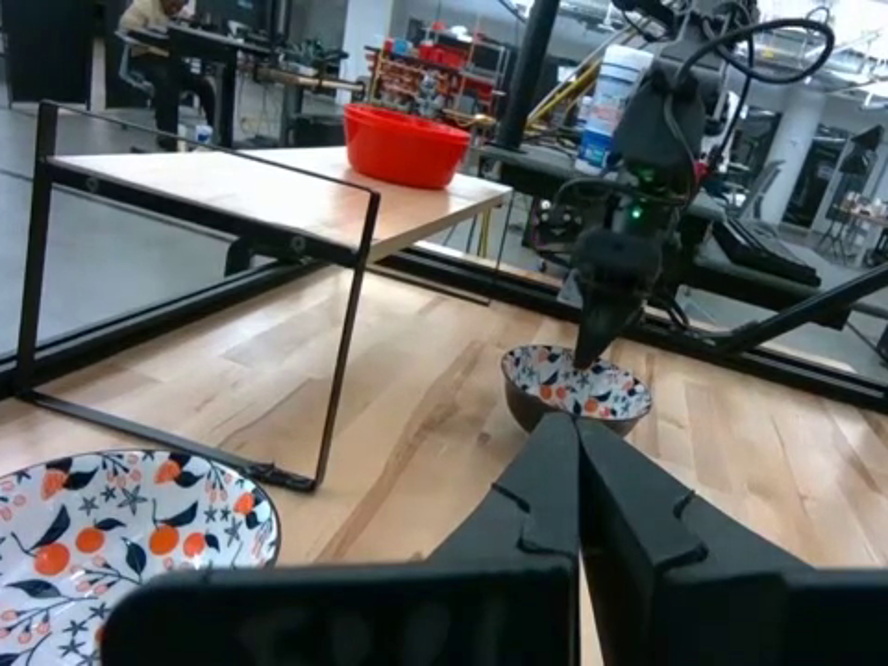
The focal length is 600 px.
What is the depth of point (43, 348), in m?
0.48
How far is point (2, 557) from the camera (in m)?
0.27
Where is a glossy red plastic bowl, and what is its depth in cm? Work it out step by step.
Pixel: (404, 148)
Opposite edges: (347, 135), (457, 162)
Apparent size = √((457 - 347)² + (162 - 135)²) = 113 px
Actual size ≈ 13.0 cm
Distance from the camera = focal length × actual size / apparent size = 600 × 13.0 / 113 = 69.0 cm
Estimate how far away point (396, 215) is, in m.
0.55
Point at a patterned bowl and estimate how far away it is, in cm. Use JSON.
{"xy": [60, 535], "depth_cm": 29.0}
